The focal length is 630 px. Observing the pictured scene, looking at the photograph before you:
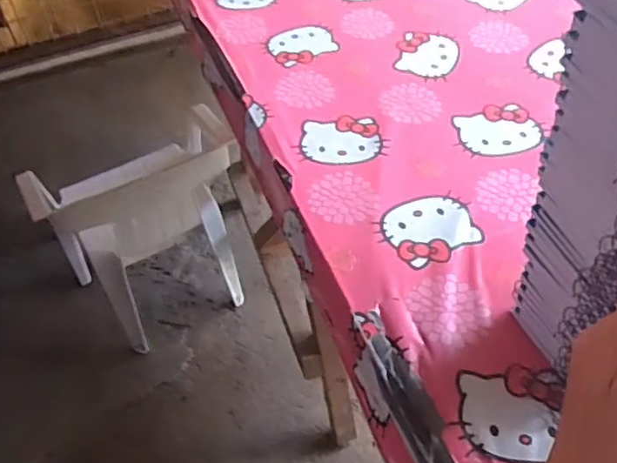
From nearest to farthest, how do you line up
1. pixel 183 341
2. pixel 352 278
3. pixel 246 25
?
pixel 352 278 → pixel 246 25 → pixel 183 341

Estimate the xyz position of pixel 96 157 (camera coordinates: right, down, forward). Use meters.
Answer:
(-0.566, -0.193, 1.669)

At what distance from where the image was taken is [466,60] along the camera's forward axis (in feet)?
2.338

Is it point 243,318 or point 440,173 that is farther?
point 243,318

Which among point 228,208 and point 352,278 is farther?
point 228,208

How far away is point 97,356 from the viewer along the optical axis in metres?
1.582

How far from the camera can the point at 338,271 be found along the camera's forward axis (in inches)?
20.22

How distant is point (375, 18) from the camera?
780 mm

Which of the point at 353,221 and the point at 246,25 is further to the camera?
the point at 246,25

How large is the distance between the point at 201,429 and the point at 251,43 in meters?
0.904

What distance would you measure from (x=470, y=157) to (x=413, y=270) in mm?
152

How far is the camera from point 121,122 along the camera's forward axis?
162.9 centimetres

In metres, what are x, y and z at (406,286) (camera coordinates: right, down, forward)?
(0.078, 0.045, 0.501)

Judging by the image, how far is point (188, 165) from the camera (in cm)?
119.2

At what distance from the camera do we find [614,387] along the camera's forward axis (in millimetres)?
228

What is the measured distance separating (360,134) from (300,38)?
18.9cm

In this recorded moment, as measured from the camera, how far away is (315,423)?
1291 millimetres

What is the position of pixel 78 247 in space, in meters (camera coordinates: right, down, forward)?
(-0.541, 0.040, 1.457)

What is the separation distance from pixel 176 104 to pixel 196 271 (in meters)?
0.424

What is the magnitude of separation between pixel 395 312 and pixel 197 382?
1049 mm

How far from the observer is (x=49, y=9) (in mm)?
1574

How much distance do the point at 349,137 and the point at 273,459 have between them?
0.899m

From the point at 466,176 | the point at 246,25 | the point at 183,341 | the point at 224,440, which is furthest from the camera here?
the point at 183,341
